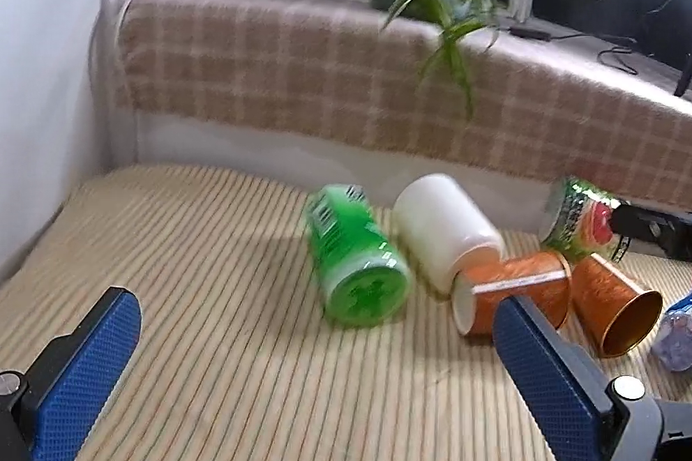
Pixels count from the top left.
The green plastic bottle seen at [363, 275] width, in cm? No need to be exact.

6 centimetres

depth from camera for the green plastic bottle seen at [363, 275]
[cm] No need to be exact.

29 centimetres

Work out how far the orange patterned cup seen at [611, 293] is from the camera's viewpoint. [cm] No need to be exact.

29 centimetres

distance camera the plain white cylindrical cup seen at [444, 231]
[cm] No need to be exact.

34 centimetres

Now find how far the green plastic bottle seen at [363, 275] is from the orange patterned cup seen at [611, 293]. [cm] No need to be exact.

22 centimetres

